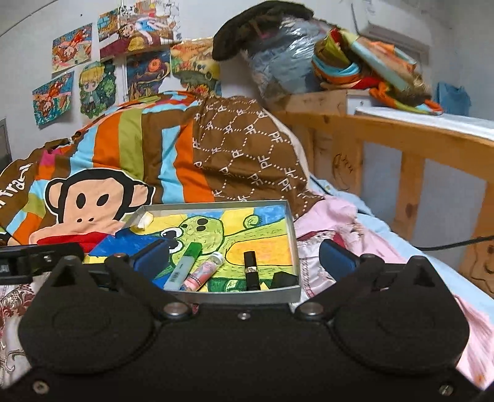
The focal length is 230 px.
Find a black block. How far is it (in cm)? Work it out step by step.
Position in the image: (284, 279)
Edge pixels: (271, 280), (298, 277)
Apparent size = √((298 - 271)² + (280 - 277)²) = 27 px
Actual size ≈ 3.8 cm
Depth = focal length · actual size / apparent size = 230 · 3.8 / 27 = 32.4 cm
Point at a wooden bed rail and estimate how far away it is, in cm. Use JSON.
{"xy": [401, 136], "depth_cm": 35.6}
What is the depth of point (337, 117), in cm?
55.8
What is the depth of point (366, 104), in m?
0.566
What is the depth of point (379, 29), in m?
1.070
